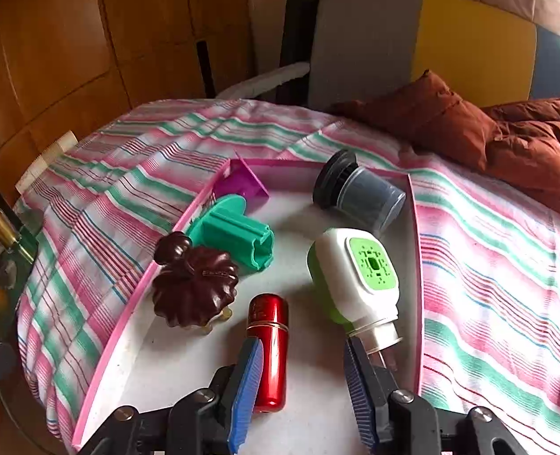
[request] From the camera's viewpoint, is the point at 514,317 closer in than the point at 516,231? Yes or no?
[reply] yes
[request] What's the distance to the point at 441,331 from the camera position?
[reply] 0.149 m
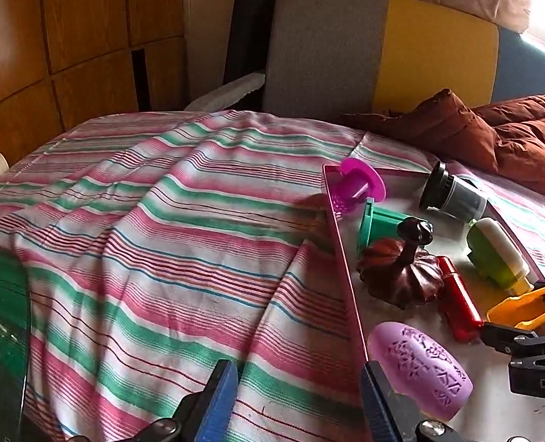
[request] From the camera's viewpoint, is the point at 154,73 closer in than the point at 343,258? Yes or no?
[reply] no
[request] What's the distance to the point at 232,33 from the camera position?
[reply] 1.049 m
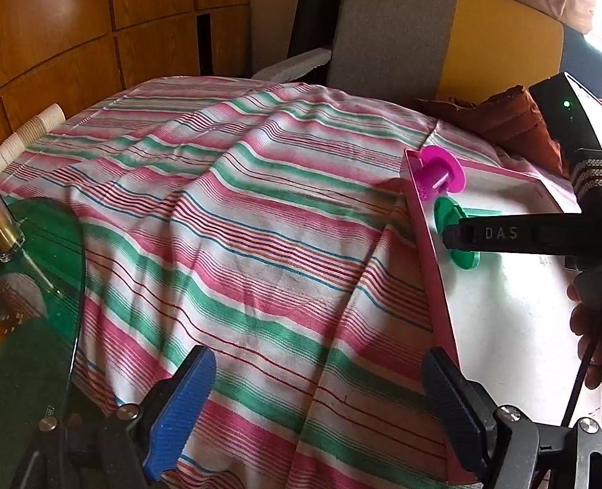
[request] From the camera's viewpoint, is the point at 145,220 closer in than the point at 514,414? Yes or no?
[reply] no
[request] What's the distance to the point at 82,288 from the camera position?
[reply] 0.208 m
